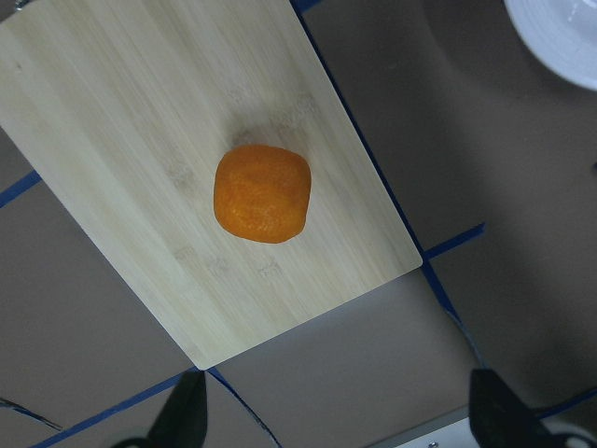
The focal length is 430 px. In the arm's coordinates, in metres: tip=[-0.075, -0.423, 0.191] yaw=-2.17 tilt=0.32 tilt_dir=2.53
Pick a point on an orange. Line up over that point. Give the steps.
Orange: at (262, 187)
Going straight down, the gripper lands at: (318, 202)
Error right in the image ≈ -0.035 m
Error up in the image ≈ 0.034 m
Image right, in the arm's axes = (cos(yaw), sin(yaw)) = (cos(-2.17), sin(-2.17)) = (-0.564, -0.826)
Image up, in the arm's axes = (-sin(yaw), cos(yaw)) = (0.826, -0.564)
Move = error right × image right + error up × image up = -0.035 × (-0.564, -0.826) + 0.034 × (0.826, -0.564) = (0.048, 0.010) m
Target = tip + move = (-0.075, -0.423) + (0.048, 0.010) = (-0.027, -0.413) m
Distance to move = √(0.048² + 0.010²) = 0.049 m
Lined up before moving (within 0.02 m)? 0.049 ≥ 0.02, so no
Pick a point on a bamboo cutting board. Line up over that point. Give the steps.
Bamboo cutting board: at (127, 97)
Going straight down, the gripper lands at: (318, 202)
Error right in the image ≈ -0.132 m
Error up in the image ≈ 0.078 m
Image right, in the arm's axes = (cos(yaw), sin(yaw)) = (cos(-2.17), sin(-2.17)) = (-0.564, -0.826)
Image up, in the arm's axes = (-sin(yaw), cos(yaw)) = (0.826, -0.564)
Move = error right × image right + error up × image up = -0.132 × (-0.564, -0.826) + 0.078 × (0.826, -0.564) = (0.139, 0.065) m
Target = tip + move = (-0.075, -0.423) + (0.139, 0.065) = (0.064, -0.358) m
Distance to move = √(0.139² + 0.065²) = 0.153 m
Lined up before moving (within 0.02 m)? 0.153 ≥ 0.02, so no
